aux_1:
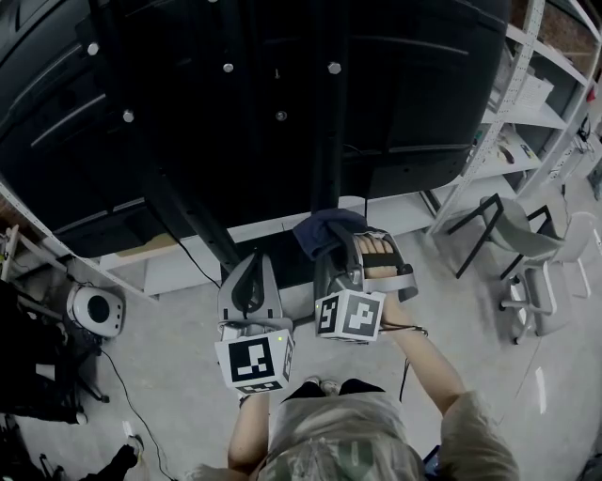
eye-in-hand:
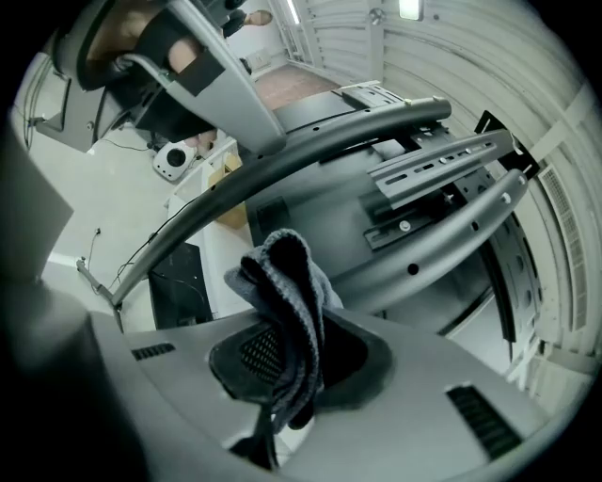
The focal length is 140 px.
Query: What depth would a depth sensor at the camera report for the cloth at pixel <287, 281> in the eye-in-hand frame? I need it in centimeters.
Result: 7.8
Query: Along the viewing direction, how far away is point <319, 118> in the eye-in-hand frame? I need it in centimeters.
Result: 38.0
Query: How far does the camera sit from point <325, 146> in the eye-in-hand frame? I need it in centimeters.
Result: 18.1
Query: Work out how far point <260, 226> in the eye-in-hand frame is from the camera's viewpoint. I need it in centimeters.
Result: 25.1
